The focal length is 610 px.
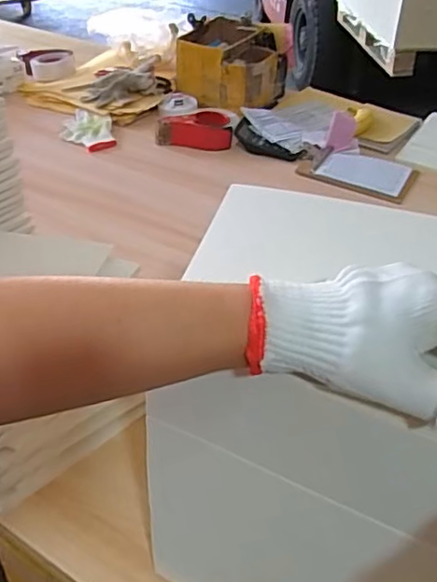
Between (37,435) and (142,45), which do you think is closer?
(37,435)

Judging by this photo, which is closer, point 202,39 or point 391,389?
point 391,389

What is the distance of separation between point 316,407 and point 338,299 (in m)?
0.131

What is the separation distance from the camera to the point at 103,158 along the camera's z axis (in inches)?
48.27

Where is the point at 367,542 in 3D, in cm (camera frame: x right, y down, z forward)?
(9.5, 15.8, 41.5)

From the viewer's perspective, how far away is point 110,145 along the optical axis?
1245mm

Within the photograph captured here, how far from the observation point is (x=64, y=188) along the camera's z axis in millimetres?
1145

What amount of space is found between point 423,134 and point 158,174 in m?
0.594

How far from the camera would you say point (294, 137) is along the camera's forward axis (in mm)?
1236

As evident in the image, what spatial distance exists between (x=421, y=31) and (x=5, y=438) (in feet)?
6.663

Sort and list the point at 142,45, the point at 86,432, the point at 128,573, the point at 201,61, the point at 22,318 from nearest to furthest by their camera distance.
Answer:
the point at 22,318, the point at 128,573, the point at 86,432, the point at 201,61, the point at 142,45

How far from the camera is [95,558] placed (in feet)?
2.030

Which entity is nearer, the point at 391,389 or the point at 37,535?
the point at 391,389

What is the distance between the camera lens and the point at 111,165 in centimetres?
121.0

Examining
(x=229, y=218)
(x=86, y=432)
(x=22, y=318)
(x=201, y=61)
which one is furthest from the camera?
(x=201, y=61)

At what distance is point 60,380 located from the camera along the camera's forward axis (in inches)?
12.75

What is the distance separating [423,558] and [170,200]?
2.636 ft

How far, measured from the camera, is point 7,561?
2.778 feet

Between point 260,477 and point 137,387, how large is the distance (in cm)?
13.3

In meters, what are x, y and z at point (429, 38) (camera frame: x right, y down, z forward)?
(0.740, -0.884, 2.045)

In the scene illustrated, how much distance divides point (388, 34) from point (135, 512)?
6.627ft

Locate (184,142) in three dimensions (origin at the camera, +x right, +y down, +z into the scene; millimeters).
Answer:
(-72, -314, 1243)

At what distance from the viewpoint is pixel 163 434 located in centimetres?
45.5
